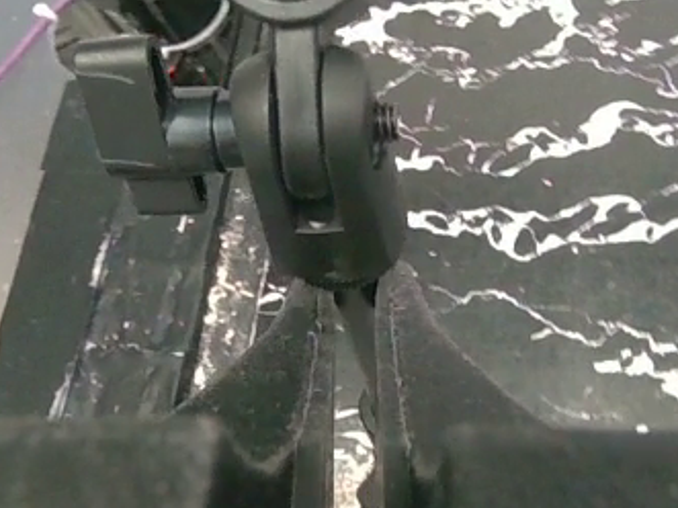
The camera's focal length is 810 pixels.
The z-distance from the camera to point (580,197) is 412 millimeters.
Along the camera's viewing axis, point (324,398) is 87 millimeters out.
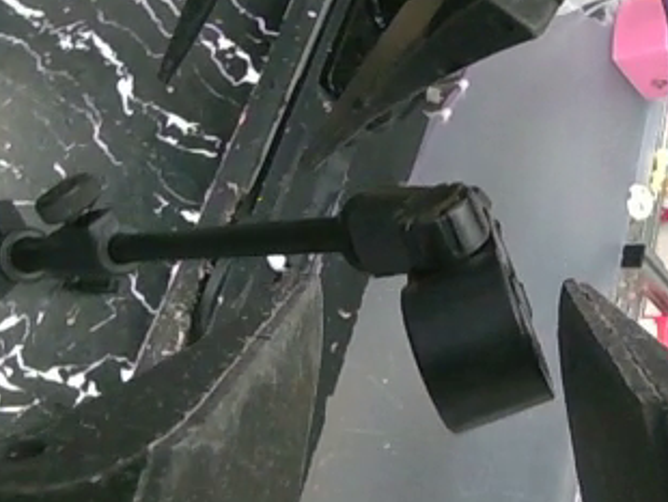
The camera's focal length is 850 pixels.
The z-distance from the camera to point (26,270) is 334 millimeters.
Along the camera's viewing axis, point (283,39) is 586 millimeters out.
